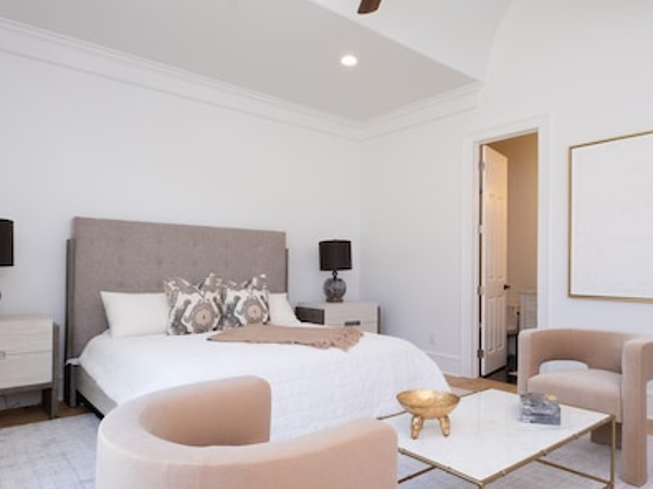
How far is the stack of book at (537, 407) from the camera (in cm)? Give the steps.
Endpoints: (519, 409), (561, 409)
Real size: about 17.7 cm
Size in the image = 561 - 519 = 42 px
Focal length: about 460 px
Distance from the camera = focal length * real size / size in the image = 460 * 17.7 / 42 = 193.9 cm
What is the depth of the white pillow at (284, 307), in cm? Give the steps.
Endpoints: (284, 292), (284, 325)
Real size: about 28.5 cm
Size in the image = 325 - 292 = 33 px
Distance from the camera = focal length * real size / size in the image = 460 * 28.5 / 33 = 397.3 cm
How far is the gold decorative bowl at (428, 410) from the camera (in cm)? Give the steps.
Endpoints: (396, 399), (460, 399)
Real size: about 24.6 cm
Size in the image = 460 - 396 = 64 px
Distance from the camera = focal length * real size / size in the image = 460 * 24.6 / 64 = 176.8 cm
